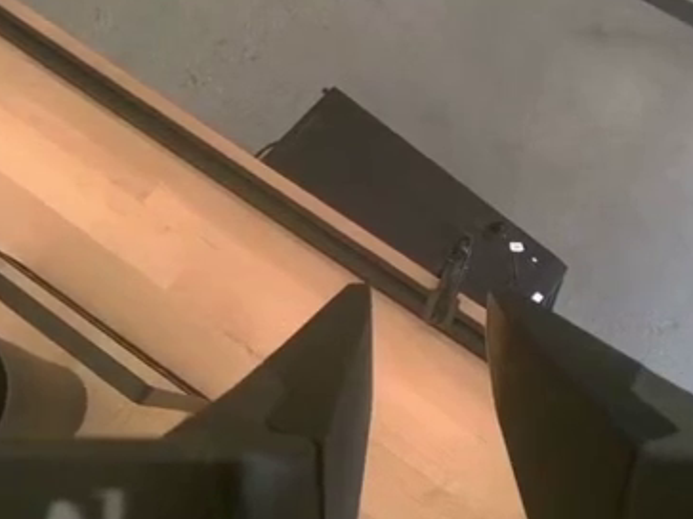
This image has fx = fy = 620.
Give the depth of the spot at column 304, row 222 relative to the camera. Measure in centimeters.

Approximately 52.3 cm.

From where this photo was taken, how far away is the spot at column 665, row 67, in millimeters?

Approximately 1597 mm.

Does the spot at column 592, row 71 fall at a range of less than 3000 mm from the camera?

Yes.

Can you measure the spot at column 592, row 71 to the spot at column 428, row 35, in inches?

Approximately 17.5 in.

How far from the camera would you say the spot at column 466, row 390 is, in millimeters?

Approximately 495 mm.

